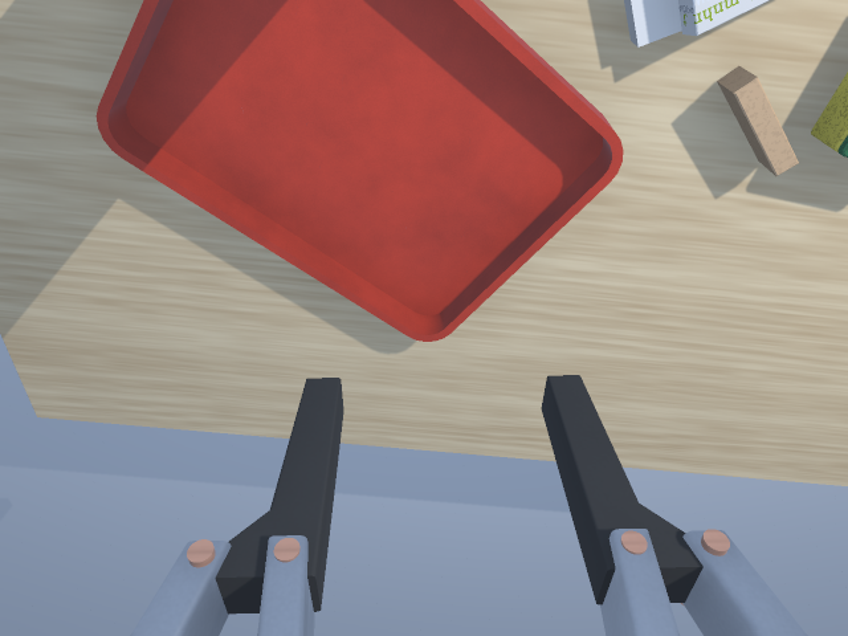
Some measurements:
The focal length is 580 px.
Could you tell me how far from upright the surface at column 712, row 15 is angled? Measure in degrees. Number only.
73

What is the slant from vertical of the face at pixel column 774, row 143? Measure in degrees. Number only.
90

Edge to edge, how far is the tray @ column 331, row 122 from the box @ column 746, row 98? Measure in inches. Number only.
2.5

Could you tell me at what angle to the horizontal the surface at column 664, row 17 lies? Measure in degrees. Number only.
0

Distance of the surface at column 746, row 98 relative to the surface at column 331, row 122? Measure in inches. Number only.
9.4

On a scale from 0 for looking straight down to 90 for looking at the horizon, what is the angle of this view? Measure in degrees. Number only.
37

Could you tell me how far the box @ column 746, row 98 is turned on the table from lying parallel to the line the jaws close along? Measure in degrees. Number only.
49

